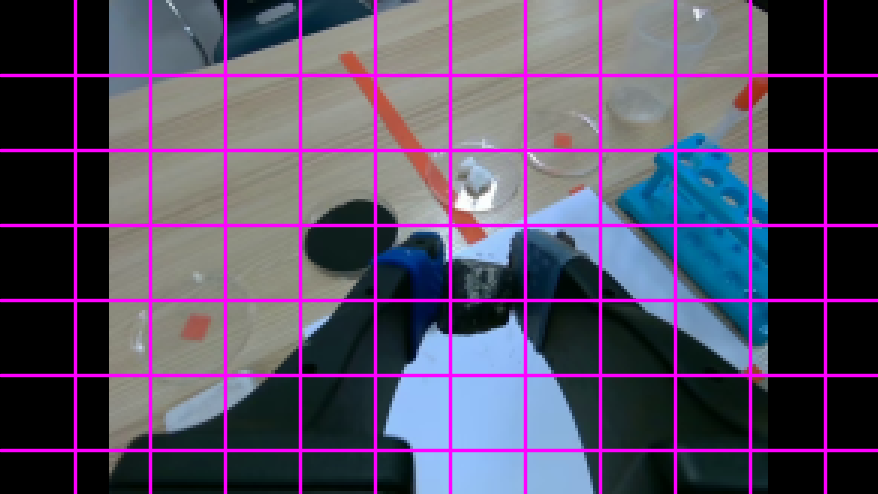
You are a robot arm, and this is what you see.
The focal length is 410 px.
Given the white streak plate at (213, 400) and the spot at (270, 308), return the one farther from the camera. the spot at (270, 308)
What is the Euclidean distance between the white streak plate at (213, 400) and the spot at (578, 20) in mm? 599 mm
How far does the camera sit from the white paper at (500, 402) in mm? 290 mm
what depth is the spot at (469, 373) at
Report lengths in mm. 302 mm
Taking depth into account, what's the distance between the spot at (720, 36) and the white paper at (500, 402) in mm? 554 mm
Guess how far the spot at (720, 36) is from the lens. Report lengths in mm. 520 mm
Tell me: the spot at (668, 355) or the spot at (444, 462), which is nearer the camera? the spot at (668, 355)
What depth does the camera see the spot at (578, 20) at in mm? 539 mm
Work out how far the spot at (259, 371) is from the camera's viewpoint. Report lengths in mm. 303 mm
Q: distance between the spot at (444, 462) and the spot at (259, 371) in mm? 152 mm
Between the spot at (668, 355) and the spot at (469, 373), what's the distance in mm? 236 mm
